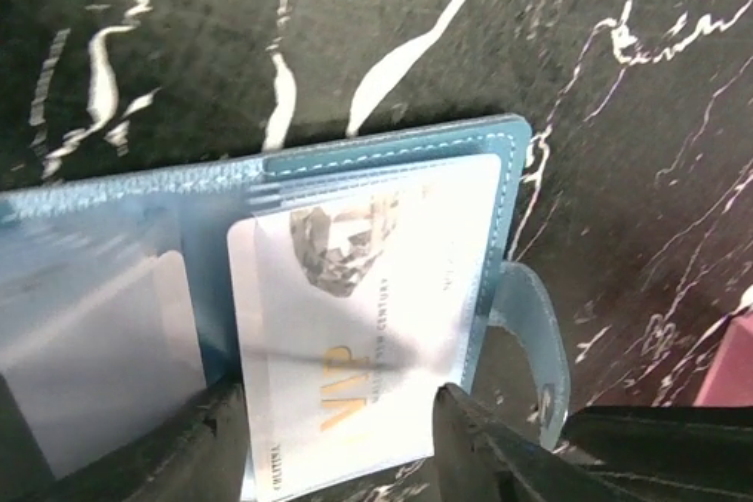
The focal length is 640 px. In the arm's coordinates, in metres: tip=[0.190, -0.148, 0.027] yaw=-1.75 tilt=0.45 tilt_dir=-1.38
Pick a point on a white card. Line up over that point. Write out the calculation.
White card: pixel (356, 267)
Spot straight below the gripper: (323, 372)
Gap right in the image ≈ 0.009 m
Gap up in the image ≈ 0.028 m
Image right, in the arm's axes = (cos(yaw), sin(yaw)) = (cos(-1.75), sin(-1.75)) = (-0.178, -0.984)
Image up, in the arm's axes = (-sin(yaw), cos(yaw)) = (0.984, -0.178)
Move = gap right · image right + gap up · image up = 0.009 · (-0.178, -0.984) + 0.028 · (0.984, -0.178) = (0.026, -0.014) m
New position = tip + move = (0.190, -0.148) + (0.026, -0.014) = (0.216, -0.162) m
Distance to move = √(0.026² + (-0.014)²) = 0.030 m
Lined up before the move (within 0.02 m)? 0.030 ≥ 0.02, so no
